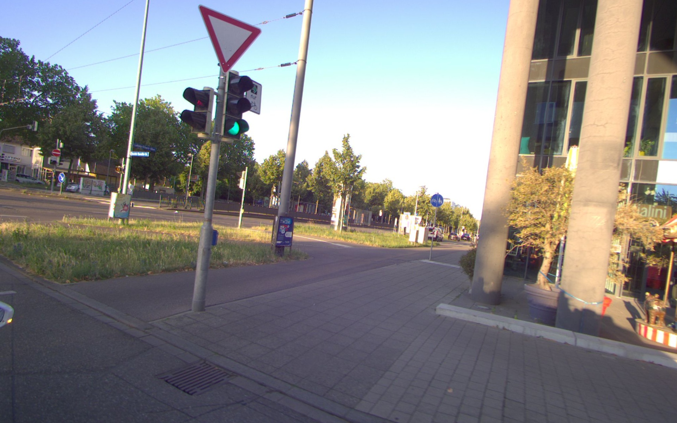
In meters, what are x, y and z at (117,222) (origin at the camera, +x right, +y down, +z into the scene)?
(-8.69, 0.06, 13.63)

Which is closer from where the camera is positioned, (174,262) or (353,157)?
(174,262)

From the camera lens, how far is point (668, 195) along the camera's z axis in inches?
494

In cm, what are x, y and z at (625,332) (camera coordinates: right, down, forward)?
(551, 208, 672)

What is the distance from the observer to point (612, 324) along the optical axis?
7328 mm

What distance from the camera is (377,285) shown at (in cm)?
805

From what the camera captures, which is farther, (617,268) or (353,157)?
(353,157)

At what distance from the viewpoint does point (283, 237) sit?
415 inches

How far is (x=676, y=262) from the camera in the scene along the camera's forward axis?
24.8 ft

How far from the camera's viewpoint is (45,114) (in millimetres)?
45684

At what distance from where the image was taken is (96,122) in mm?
42181

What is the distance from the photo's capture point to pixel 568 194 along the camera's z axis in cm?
597

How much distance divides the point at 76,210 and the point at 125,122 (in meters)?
44.3

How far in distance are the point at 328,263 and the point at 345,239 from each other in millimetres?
9946

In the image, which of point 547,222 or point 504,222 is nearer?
point 547,222

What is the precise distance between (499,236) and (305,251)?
737cm

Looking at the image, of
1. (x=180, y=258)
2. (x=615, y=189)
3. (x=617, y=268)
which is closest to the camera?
(x=615, y=189)

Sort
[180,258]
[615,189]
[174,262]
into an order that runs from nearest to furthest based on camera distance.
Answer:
[615,189] < [174,262] < [180,258]

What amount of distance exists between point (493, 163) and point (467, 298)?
9.87ft

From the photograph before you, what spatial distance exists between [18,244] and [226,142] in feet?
19.2

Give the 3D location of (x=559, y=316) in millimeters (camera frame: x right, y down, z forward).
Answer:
(3658, 1537, 5801)

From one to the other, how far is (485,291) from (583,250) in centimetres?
233

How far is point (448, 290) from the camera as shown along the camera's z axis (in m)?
8.71
